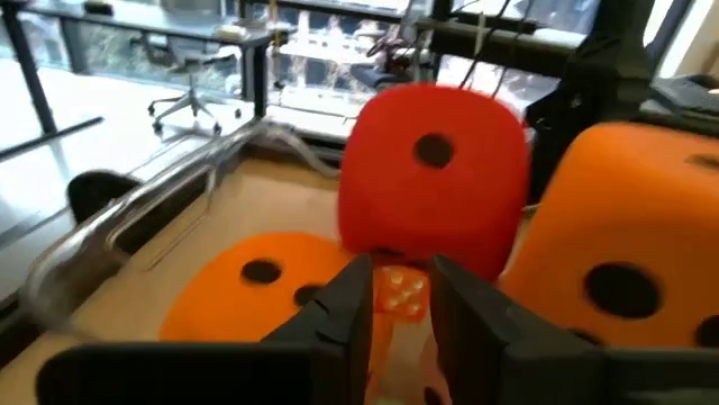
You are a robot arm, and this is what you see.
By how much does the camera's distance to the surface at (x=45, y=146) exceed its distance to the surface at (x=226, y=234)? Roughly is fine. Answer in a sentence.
The depth of the surface at (x=45, y=146) exceeds that of the surface at (x=226, y=234) by 1.9m.

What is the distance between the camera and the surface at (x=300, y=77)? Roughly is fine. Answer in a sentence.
The surface at (x=300, y=77) appears at a camera distance of 3.0m.

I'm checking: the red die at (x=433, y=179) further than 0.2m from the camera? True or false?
False

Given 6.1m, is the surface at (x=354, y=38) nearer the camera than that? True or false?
True

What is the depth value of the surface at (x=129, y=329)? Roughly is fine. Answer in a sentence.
The surface at (x=129, y=329) sits 0.2m from the camera.

